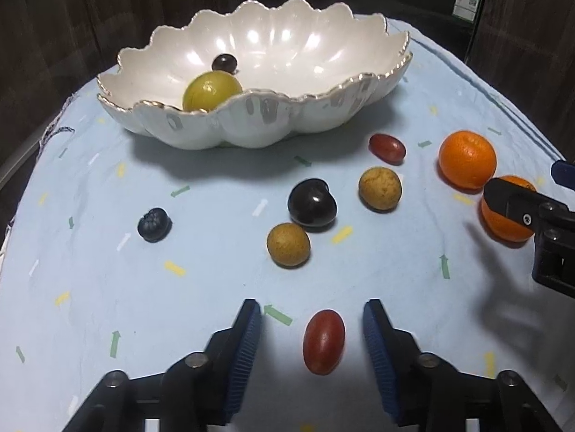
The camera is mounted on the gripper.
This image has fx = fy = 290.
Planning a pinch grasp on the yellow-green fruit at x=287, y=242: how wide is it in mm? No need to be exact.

It's about 22mm across.

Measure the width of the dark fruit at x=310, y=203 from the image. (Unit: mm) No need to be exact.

Around 25mm across.

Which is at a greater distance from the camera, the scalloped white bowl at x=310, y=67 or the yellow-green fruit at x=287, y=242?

The scalloped white bowl is further.

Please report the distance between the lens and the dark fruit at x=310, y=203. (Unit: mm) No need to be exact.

It's 155mm away.

